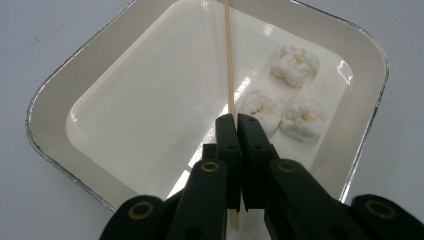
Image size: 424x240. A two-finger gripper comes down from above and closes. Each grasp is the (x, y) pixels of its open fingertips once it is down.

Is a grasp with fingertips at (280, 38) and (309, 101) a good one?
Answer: No

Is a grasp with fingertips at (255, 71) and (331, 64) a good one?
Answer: Yes

